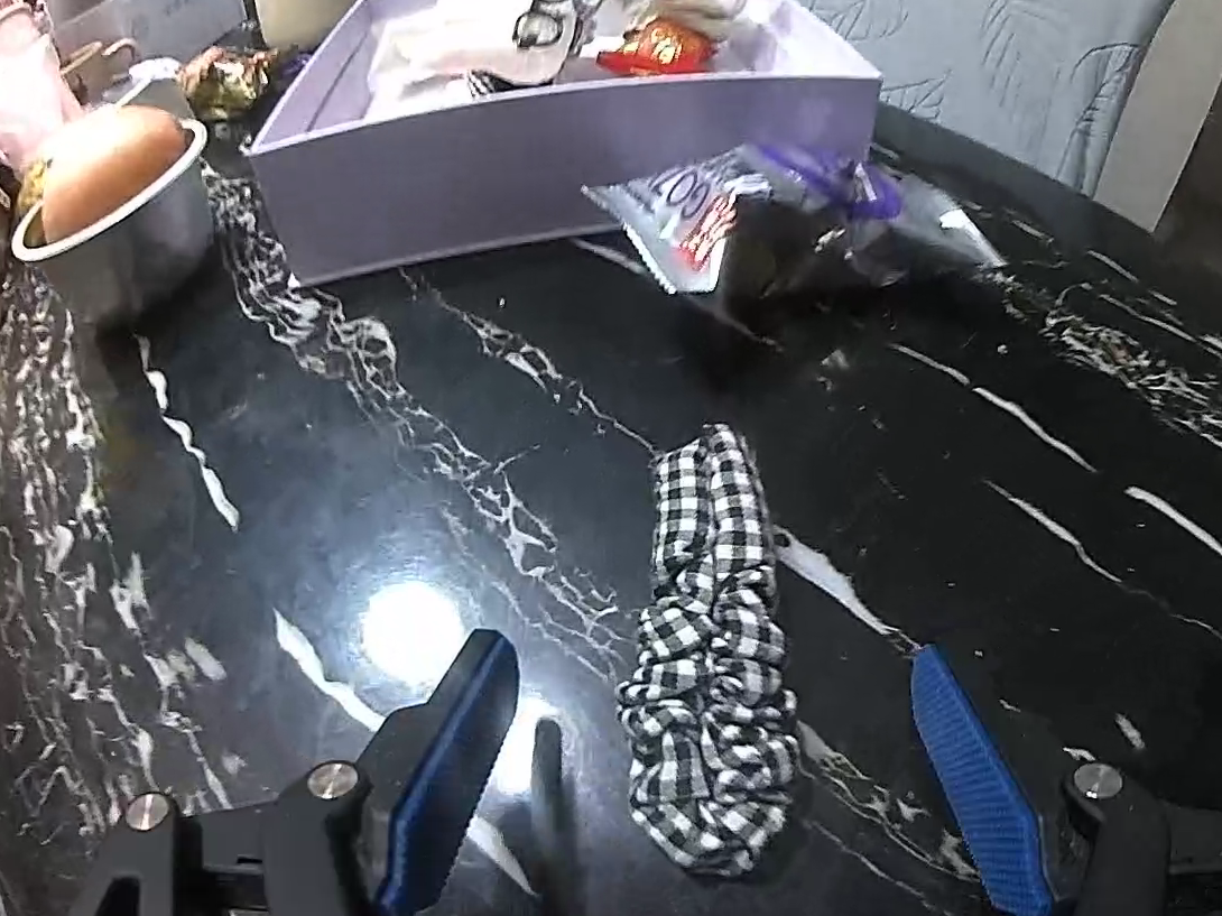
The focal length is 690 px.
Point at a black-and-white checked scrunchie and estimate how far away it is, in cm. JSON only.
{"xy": [712, 655], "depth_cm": 12.1}
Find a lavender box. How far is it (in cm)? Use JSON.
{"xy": [554, 163], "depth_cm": 21.1}
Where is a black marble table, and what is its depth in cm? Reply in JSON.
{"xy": [373, 487], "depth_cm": 16.9}
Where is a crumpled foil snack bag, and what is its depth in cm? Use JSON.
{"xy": [789, 228], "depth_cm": 19.0}
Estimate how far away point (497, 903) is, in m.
0.112
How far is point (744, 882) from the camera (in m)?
0.118
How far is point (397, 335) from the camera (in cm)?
20.4
